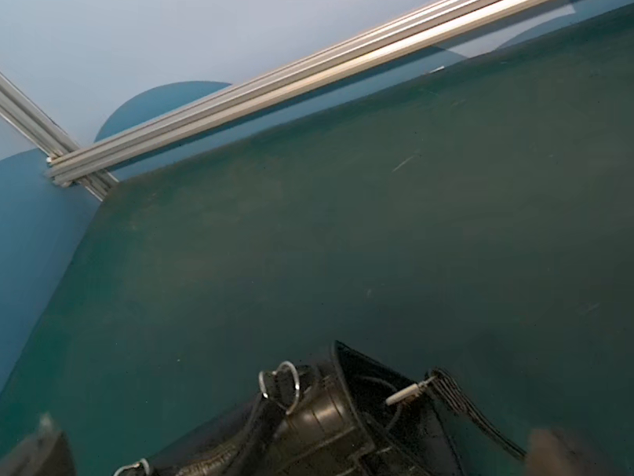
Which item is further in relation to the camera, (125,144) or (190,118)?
(125,144)

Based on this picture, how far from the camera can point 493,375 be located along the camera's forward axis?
398 millimetres

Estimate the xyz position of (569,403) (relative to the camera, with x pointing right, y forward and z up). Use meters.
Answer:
(0.160, 0.362, -0.096)

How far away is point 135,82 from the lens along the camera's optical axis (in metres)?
0.74

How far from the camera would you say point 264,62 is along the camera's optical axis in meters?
0.68

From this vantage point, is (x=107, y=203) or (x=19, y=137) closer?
(x=19, y=137)

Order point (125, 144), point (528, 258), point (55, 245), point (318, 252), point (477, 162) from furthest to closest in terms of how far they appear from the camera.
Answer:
point (55, 245), point (125, 144), point (318, 252), point (477, 162), point (528, 258)

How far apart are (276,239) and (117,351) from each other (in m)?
0.24

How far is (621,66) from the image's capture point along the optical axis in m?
0.49

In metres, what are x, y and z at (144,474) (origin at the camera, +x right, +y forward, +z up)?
(-0.098, 0.308, -0.122)

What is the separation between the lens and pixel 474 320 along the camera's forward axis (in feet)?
1.41

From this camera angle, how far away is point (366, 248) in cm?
53.1

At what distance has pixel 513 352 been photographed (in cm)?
39.9

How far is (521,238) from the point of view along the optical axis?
446 millimetres

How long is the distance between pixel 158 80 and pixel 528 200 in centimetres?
52.1

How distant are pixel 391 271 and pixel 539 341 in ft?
0.47

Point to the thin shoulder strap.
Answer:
(478, 423)

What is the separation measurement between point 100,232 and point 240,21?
43.2 centimetres
